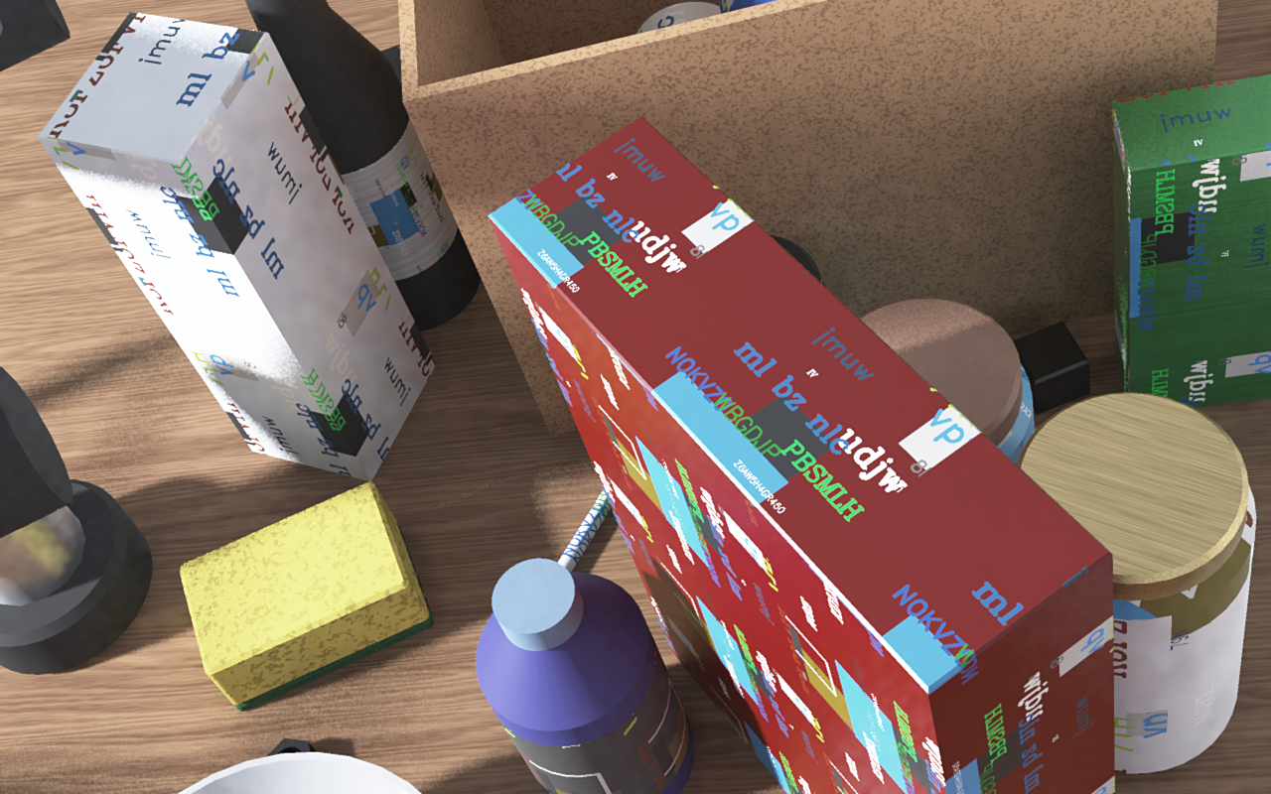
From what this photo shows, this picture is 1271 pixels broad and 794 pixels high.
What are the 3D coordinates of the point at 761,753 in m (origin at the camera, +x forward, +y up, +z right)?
(0.714, -0.140, 0.049)

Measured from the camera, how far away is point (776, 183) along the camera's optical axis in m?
0.726

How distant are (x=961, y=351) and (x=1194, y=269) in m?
0.108

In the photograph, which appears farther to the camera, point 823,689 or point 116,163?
point 116,163

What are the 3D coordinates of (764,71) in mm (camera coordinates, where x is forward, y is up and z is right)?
(677, 121, 48)

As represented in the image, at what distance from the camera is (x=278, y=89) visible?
723mm

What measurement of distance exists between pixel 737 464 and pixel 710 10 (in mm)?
440

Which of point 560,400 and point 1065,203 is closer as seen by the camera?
point 1065,203

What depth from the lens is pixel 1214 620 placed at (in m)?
0.604

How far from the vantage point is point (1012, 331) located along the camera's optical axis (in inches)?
32.25

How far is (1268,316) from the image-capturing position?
2.388 ft

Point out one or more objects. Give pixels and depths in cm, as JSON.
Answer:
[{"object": "sponge", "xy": [304, 597], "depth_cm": 77.3}, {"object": "cube", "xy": [1054, 366], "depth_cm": 77.6}]

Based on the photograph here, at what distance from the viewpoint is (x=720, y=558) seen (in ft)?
1.789

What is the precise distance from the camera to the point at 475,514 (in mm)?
827

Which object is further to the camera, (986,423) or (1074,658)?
(986,423)

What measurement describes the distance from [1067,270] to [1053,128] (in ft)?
0.296

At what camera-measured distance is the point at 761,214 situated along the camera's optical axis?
740 millimetres

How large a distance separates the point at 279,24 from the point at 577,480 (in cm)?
23.8
